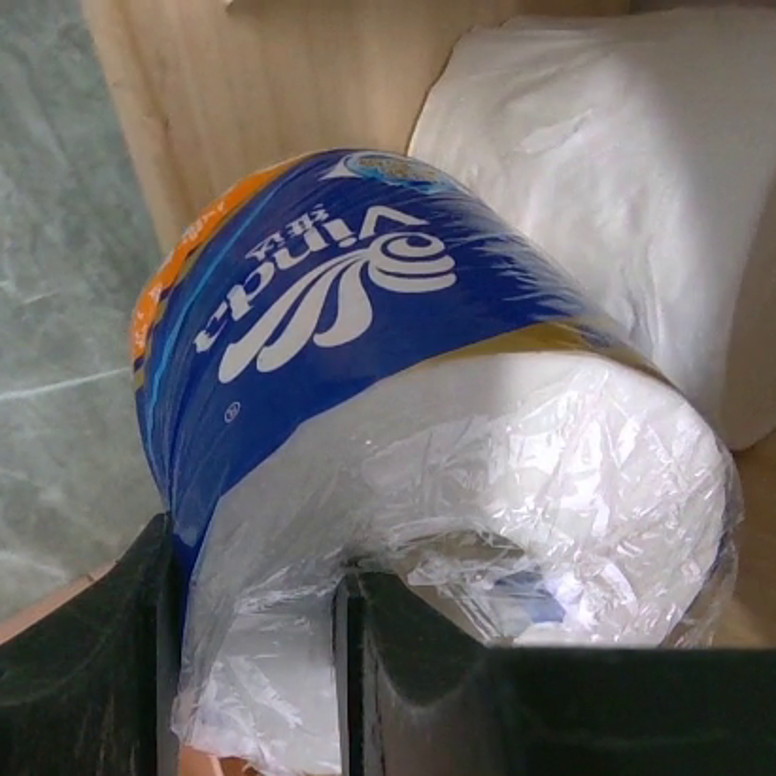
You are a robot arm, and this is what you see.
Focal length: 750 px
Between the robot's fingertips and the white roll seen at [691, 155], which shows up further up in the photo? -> In the photo, the white roll seen at [691, 155] appears further up.
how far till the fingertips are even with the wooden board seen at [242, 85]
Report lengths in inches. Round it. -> Still 4 inches.
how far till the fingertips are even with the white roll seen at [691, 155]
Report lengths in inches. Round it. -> Still 3 inches.
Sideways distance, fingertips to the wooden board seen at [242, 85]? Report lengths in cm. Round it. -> 1 centimeter to the left, roughly.
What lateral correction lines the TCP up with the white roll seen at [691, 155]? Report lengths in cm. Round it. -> It's 10 centimeters to the right.
